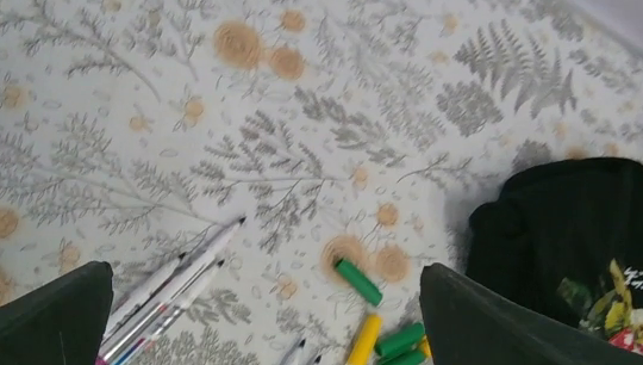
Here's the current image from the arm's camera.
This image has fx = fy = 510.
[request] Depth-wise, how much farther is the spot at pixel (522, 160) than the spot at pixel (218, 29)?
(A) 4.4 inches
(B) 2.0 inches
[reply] (A)
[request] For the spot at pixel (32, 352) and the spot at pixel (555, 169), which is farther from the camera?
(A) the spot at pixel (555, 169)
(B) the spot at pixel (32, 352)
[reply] (A)
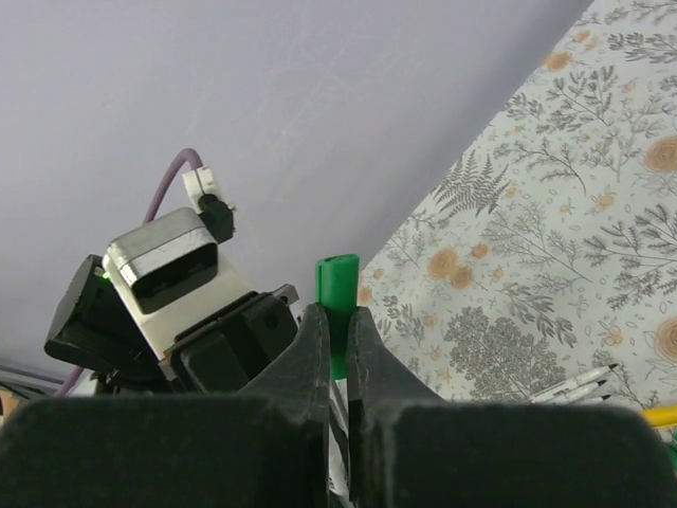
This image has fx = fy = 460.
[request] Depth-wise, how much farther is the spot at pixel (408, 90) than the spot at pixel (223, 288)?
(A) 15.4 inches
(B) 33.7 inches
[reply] (A)
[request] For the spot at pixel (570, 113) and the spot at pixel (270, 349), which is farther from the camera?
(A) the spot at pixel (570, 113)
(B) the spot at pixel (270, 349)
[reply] (A)
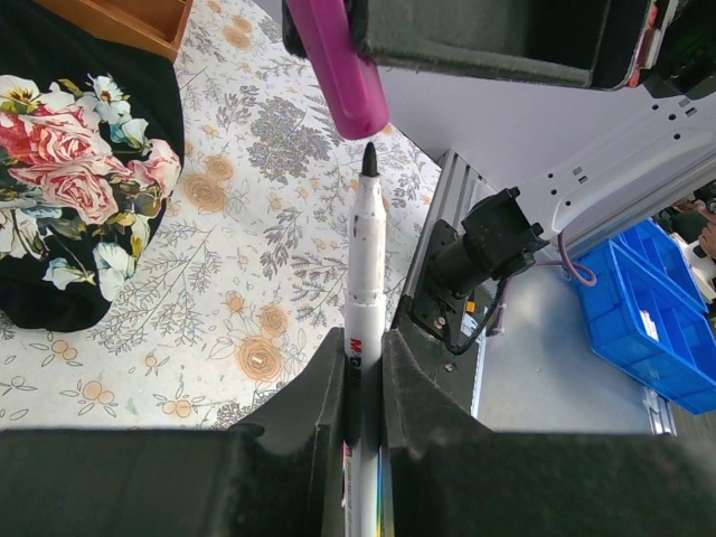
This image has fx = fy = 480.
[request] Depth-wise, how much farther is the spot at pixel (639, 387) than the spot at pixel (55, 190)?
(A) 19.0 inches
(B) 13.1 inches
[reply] (A)
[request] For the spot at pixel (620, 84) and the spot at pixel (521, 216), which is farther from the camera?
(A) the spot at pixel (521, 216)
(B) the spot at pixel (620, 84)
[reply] (A)
